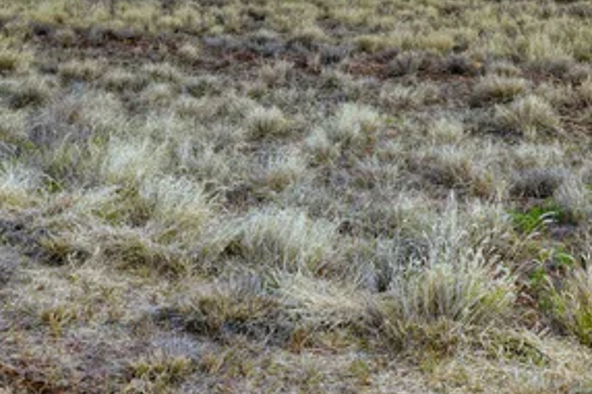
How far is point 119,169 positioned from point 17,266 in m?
2.10

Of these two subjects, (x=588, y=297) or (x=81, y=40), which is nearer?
(x=588, y=297)

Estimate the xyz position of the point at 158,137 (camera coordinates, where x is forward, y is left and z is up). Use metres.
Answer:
(9.76, 1.58, 0.69)

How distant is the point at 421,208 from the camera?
6860 mm

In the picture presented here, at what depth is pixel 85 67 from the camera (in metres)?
15.2

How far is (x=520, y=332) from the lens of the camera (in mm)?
4652

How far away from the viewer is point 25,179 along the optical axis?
750 cm

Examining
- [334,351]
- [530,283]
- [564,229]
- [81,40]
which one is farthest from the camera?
[81,40]

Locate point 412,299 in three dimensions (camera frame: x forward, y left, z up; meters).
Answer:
(4.82, -0.68, -0.60)

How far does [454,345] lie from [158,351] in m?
1.59

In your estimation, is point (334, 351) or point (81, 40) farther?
point (81, 40)

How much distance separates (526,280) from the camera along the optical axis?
18.3 feet

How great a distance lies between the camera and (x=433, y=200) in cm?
755

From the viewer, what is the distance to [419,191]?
7753mm

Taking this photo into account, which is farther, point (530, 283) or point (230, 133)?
point (230, 133)

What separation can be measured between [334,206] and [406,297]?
2.42 meters

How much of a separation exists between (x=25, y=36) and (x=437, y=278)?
1761 cm

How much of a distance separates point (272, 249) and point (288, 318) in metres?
1.01

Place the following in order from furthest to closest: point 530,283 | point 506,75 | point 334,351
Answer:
1. point 506,75
2. point 530,283
3. point 334,351

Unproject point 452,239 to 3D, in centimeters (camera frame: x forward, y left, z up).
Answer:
(530, -101, -27)

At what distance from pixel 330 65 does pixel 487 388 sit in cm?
1231

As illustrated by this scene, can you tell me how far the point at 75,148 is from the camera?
853cm

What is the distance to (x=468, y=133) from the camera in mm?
10423
